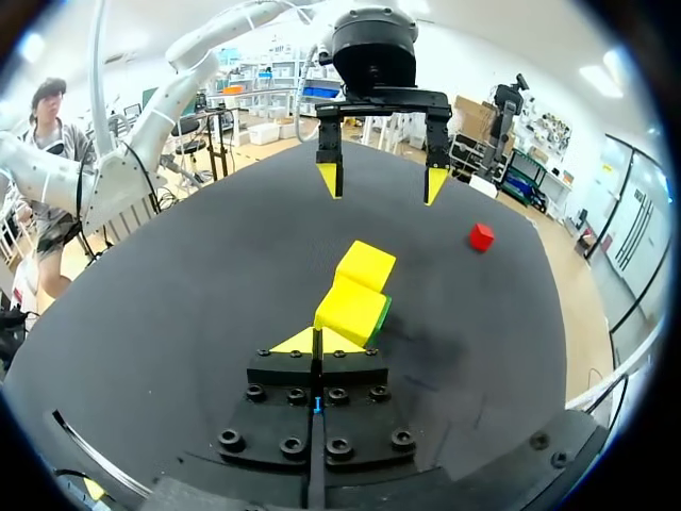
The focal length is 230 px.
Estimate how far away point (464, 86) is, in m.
2.203
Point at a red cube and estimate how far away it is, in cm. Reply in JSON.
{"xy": [481, 234], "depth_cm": 28.8}
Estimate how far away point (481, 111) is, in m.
2.089
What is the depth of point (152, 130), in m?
0.408
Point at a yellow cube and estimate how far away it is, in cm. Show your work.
Location: (365, 265)
Edges: (343, 257), (388, 277)
Span in pixels = sqrt((388 - 343)^2 + (277 - 257)^2) = 49 px
Actual span ≈ 3.1 cm
Distance from the camera = focal length * actual span / span in pixels = 230 * 3.1 / 49 = 14.6 cm
